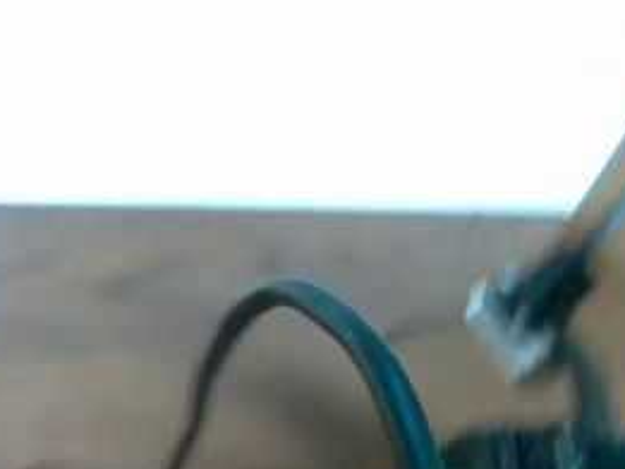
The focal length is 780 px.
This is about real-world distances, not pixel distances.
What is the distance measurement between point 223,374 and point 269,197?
9.58 inches

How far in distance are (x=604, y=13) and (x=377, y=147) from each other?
0.307 meters

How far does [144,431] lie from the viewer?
491 millimetres

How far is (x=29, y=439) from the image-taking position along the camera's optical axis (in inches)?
18.02

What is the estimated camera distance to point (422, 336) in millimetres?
690

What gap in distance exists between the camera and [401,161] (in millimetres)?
821

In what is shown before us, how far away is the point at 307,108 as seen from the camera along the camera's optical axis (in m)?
0.712

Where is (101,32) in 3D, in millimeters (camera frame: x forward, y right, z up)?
(573, -142, 139)

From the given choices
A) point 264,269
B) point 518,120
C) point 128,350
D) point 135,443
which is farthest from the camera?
point 518,120

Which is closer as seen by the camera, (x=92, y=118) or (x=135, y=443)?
(x=135, y=443)

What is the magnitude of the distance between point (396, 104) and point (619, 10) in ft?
0.992

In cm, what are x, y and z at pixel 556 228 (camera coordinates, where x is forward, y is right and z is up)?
(101.2, 32.8, 0.9)

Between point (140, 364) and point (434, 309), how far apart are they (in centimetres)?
30.2

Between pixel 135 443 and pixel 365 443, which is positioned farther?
pixel 365 443

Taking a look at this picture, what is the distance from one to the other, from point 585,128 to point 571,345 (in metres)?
0.730

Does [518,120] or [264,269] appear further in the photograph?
[518,120]

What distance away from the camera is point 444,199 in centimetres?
90.6

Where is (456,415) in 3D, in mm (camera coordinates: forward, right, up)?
(616, 117, -147)

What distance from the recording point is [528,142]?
92.0 centimetres

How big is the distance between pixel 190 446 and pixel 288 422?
0.251 ft

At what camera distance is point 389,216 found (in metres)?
0.848

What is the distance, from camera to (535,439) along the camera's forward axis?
0.253 meters

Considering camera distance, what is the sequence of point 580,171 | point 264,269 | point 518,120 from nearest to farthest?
point 264,269
point 518,120
point 580,171
